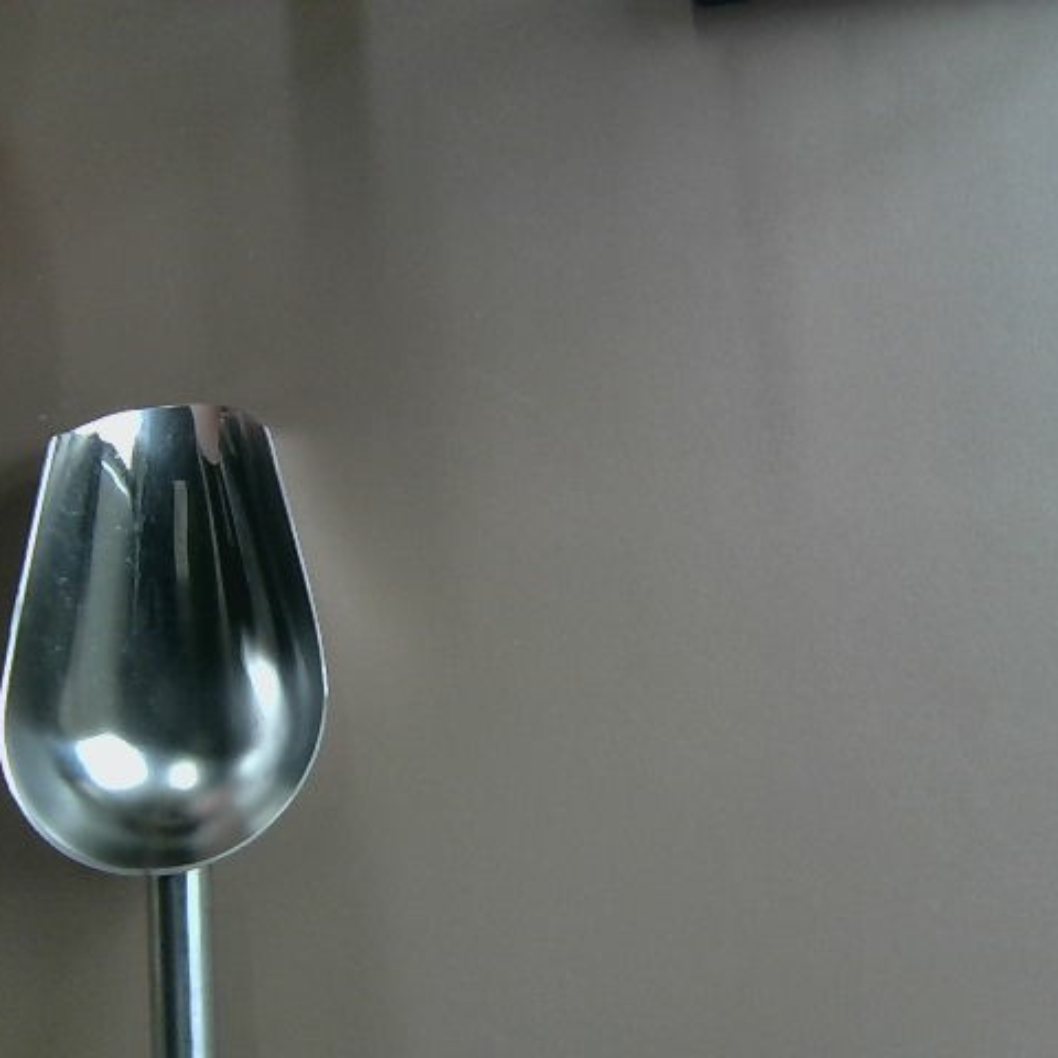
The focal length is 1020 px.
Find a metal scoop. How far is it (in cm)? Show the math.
Location: (164, 684)
Opposite edges: (1, 703), (315, 750)
Size in the image = sqrt((315 - 1)^2 + (750 - 703)^2) = 317 px
True size ≈ 9.6 cm
Depth = focal length * true size / size in the image = 1020 * 9.6 / 317 = 30.9 cm
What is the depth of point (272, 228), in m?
0.355
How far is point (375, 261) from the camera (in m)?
0.357
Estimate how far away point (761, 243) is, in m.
0.367
